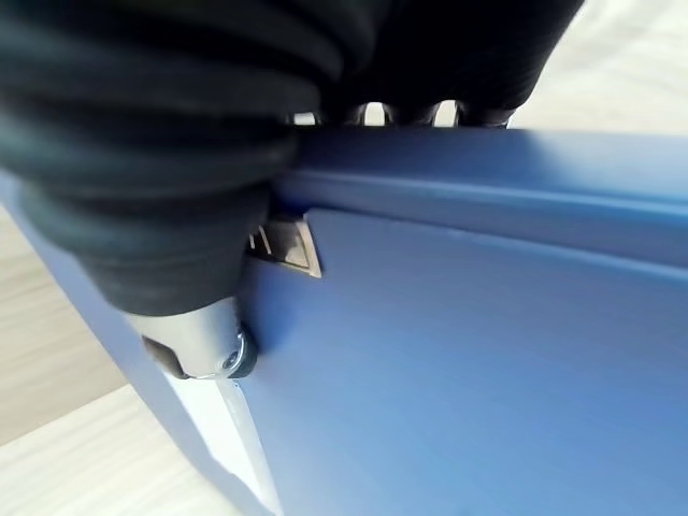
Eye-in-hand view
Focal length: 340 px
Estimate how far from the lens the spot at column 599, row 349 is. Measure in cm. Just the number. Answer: 4.9
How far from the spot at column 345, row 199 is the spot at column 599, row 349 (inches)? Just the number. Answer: 1.8
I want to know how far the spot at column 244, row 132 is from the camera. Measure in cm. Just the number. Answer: 5.7
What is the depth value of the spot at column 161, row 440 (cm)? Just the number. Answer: 26.2
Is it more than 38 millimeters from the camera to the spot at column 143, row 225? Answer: yes
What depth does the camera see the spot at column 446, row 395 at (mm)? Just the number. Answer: 74
